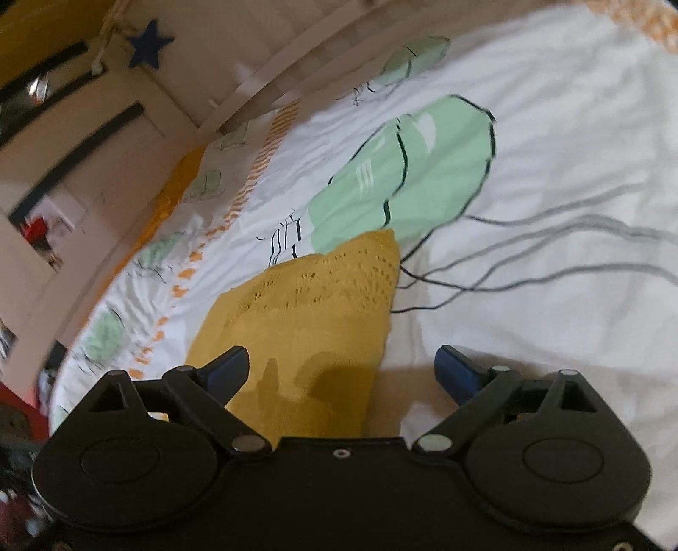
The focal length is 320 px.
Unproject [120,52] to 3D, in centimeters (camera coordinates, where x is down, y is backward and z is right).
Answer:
(-98.6, -85.0, -97.7)

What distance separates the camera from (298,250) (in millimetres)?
336

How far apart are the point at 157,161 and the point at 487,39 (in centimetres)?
117.7

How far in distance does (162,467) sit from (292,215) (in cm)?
37.1

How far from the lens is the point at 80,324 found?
695 millimetres

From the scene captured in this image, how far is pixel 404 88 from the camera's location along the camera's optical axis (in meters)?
0.47

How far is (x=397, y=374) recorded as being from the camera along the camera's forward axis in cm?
15.5

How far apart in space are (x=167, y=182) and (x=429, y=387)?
3.944ft

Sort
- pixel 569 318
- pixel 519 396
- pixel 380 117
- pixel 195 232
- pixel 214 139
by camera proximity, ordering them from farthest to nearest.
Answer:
pixel 214 139
pixel 195 232
pixel 380 117
pixel 569 318
pixel 519 396

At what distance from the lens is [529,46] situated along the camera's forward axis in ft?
0.94

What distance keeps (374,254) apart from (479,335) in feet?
0.28

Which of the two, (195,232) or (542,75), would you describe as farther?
(195,232)

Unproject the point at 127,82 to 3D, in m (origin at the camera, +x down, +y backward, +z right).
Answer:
(-0.825, -0.906, -0.912)

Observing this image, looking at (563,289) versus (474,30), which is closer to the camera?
(563,289)

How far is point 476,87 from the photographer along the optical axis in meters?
0.28

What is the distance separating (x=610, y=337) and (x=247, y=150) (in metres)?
0.97

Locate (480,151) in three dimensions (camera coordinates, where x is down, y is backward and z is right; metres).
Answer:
(-0.102, -0.226, 0.111)

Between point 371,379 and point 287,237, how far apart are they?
0.804 ft

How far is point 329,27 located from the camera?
2.570 ft

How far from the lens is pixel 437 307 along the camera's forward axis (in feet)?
0.54

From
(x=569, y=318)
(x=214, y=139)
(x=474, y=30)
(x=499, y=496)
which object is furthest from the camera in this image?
(x=214, y=139)

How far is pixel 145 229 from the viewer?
35.23 inches

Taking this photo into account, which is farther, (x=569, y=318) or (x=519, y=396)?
(x=569, y=318)
